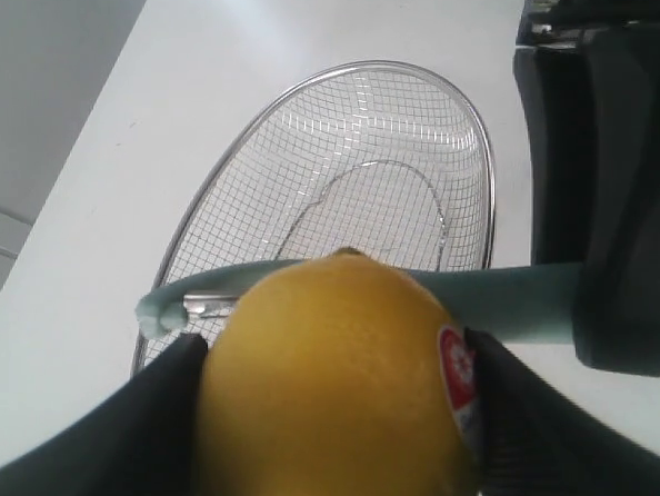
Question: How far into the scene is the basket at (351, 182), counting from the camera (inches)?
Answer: About 16.4 in.

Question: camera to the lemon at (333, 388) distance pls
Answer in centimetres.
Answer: Roughly 8.6 cm.

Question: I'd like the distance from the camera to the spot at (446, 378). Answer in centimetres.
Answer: Close to 9.2 cm.

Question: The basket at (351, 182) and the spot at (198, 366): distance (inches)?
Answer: approx 12.7 in

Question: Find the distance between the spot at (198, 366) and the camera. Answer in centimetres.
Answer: The depth is 10.4 cm.

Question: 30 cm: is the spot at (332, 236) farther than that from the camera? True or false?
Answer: True

